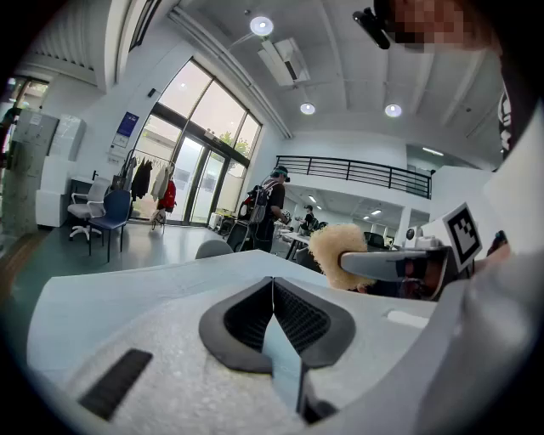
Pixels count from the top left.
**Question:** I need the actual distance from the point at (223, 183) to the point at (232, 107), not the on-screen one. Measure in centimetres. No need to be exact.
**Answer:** 267

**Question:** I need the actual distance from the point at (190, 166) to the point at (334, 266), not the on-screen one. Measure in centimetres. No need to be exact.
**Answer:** 396

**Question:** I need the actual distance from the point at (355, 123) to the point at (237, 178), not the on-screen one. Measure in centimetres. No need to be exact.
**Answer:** 501

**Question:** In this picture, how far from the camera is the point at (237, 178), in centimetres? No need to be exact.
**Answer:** 447

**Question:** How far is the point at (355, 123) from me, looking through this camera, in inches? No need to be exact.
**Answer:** 150

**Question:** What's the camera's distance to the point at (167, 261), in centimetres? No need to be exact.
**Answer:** 151

